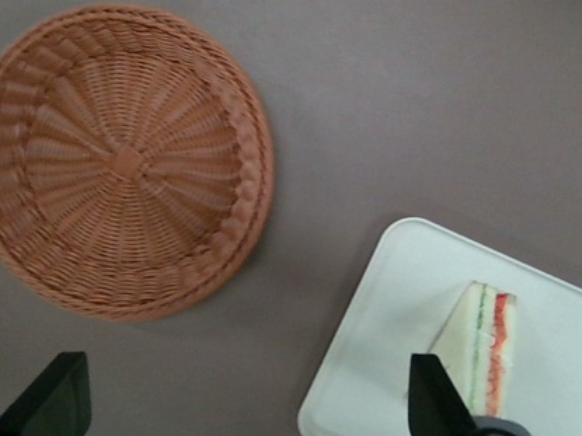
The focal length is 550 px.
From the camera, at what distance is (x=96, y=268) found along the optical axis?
0.553m

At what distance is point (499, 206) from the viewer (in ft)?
1.784

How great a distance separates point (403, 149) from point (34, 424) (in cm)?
46.7

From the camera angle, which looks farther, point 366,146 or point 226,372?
point 226,372

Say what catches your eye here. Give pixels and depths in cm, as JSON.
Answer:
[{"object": "basket", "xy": [122, 157], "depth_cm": 54.2}, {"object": "sandwich", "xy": [484, 325], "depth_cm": 56.0}]

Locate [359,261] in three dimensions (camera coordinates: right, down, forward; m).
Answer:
(0.070, 0.044, 0.559)

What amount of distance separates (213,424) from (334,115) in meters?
0.349

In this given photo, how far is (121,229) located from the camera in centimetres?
55.2

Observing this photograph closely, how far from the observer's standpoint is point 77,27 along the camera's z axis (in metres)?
0.487

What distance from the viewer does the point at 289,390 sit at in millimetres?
582

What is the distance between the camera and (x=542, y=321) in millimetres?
558

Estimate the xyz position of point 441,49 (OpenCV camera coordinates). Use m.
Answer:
(0.148, -0.166, 0.524)

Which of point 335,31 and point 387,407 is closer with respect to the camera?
point 335,31

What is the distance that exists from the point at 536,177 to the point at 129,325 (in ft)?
1.457

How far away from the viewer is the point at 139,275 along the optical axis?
1.807 feet

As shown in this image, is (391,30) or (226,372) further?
(226,372)

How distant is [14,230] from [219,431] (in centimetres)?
29.6

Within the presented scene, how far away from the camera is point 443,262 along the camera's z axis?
1.813 feet
